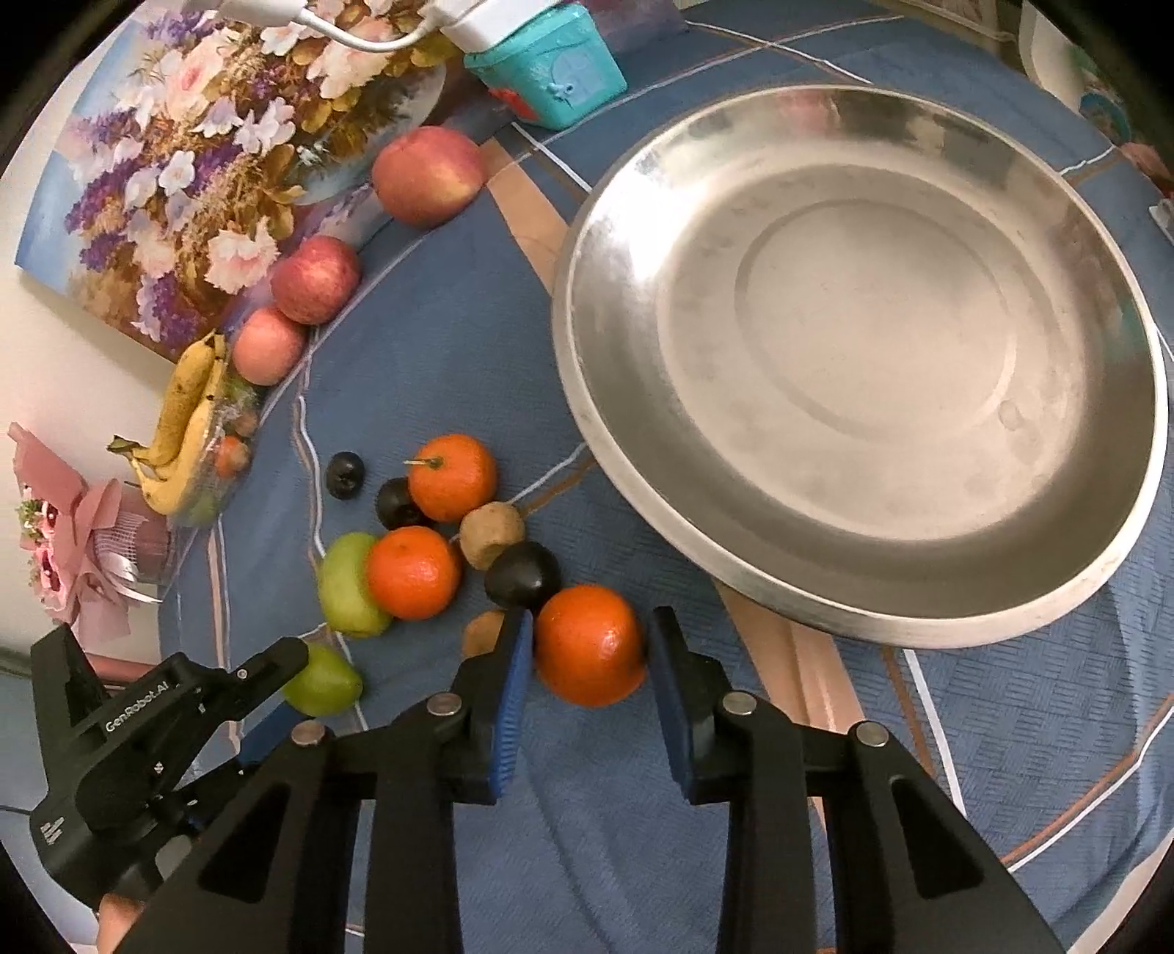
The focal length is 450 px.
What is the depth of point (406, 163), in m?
0.20
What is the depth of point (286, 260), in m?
0.26
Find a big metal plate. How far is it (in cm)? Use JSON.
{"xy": [866, 602], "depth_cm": 8.8}
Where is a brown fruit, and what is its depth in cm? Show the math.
Position in the image: (492, 534)
Edge pixels: (462, 554), (517, 509)
Apparent span = √((517 - 462)² + (554 - 509)²) = 71 px
Real span ≈ 2.6 cm
Distance from the camera = focal length · real span / apparent span = 450 · 2.6 / 71 = 16.5 cm
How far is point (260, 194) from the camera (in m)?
0.23
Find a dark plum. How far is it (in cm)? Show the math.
Position in the image: (523, 574)
Edge pixels: (497, 604), (550, 551)
Apparent span = √((550 - 497)² + (604 - 551)²) = 75 px
Real span ≈ 2.5 cm
Distance from the camera = focal length · real span / apparent span = 450 · 2.5 / 75 = 15.0 cm
